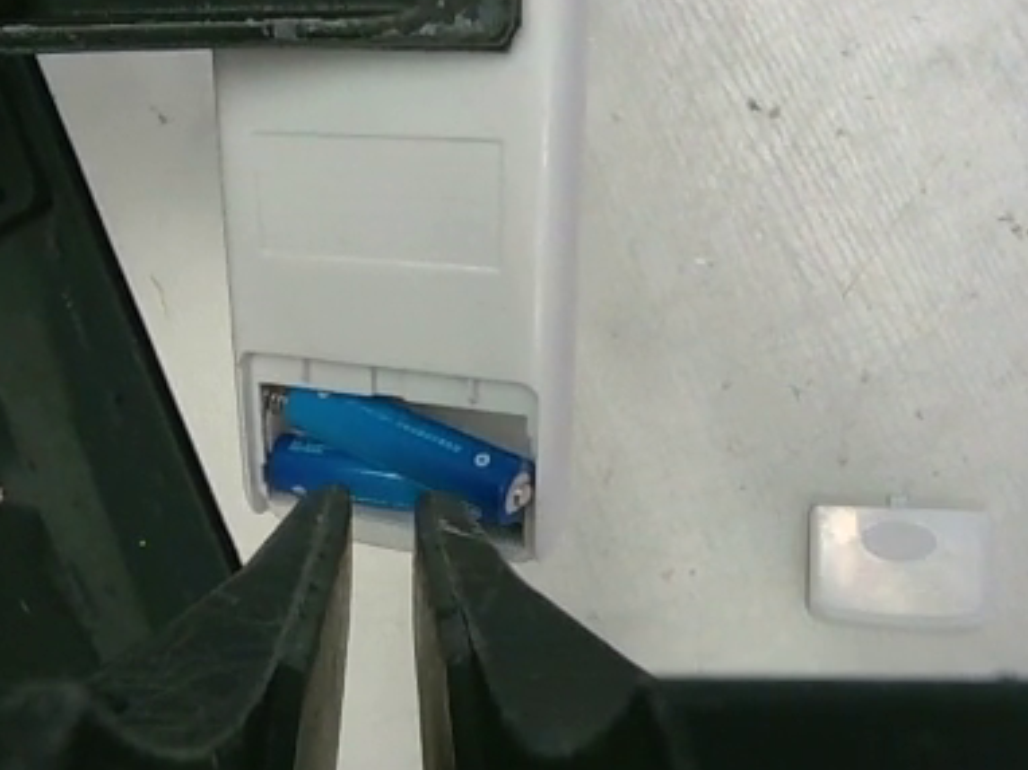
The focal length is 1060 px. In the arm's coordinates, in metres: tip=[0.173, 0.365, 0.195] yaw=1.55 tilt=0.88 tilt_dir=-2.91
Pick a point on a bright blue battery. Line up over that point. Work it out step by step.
Bright blue battery: at (383, 434)
Where the gripper would land: (409, 496)
Error right in the picture ≈ -0.003 m
Error up in the picture ≈ 0.010 m
Picture right, in the arm's axes = (cos(yaw), sin(yaw)) = (cos(1.55), sin(1.55)) = (0.021, 1.000)
Picture up, in the arm's axes = (-sin(yaw), cos(yaw)) = (-1.000, 0.021)
Move = error right * picture right + error up * picture up = -0.003 * (0.021, 1.000) + 0.010 * (-1.000, 0.021) = (-0.010, -0.003) m
New position = tip + move = (0.173, 0.365) + (-0.010, -0.003) = (0.163, 0.362) m
Length of the move = sqrt((-0.010)^2 + (-0.003)^2) = 0.010 m
Lined up to begin with (within 0.02 m)? 0.010 < 0.02, so yes
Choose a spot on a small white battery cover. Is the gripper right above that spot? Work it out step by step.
Small white battery cover: at (908, 569)
Where the gripper would land: (409, 496)
Error right in the picture ≈ 0.101 m
Error up in the picture ≈ -0.040 m
Picture right, in the arm's axes = (cos(yaw), sin(yaw)) = (cos(1.55), sin(1.55)) = (0.021, 1.000)
Picture up, in the arm's axes = (-sin(yaw), cos(yaw)) = (-1.000, 0.021)
Move = error right * picture right + error up * picture up = 0.101 * (0.021, 1.000) + (-0.040) * (-1.000, 0.021) = (0.042, 0.100) m
New position = tip + move = (0.173, 0.365) + (0.042, 0.100) = (0.215, 0.465) m
Length of the move = sqrt(0.042^2 + 0.100^2) = 0.108 m
Lined up (within 0.02 m)? 0.108 >= 0.02, so no
